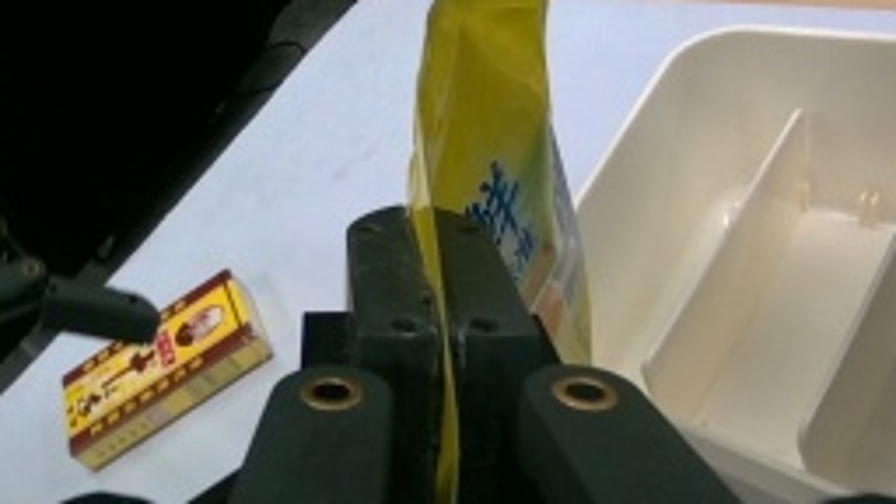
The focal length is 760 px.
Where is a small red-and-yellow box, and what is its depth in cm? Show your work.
Location: (159, 369)
Endpoints: (63, 433), (250, 311)
Span in pixels = √((250 − 63)² + (433 − 311)²) = 223 px
Actual span ≈ 12.6 cm
Distance from the camera = focal length × actual span / span in pixels = 760 × 12.6 / 223 = 42.9 cm
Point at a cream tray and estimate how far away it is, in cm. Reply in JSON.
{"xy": [813, 274], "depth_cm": 30.4}
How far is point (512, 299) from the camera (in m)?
0.087
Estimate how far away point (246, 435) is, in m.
0.388
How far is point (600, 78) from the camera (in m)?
0.435
